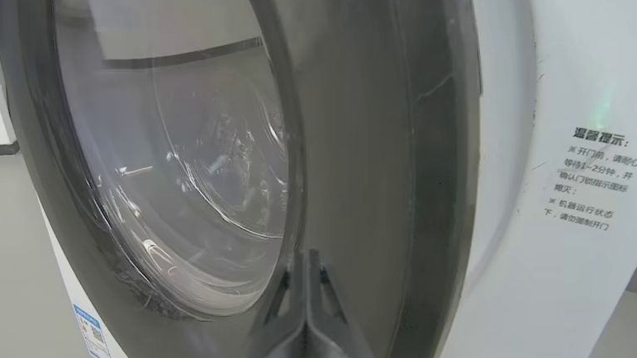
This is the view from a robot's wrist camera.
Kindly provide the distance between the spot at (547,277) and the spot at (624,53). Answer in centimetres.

12.1

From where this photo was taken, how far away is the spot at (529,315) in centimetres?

24.9

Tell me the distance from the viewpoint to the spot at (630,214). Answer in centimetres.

20.5

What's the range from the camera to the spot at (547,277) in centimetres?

23.6

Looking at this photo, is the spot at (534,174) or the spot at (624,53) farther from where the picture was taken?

spot at (534,174)

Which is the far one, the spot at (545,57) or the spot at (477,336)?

spot at (477,336)

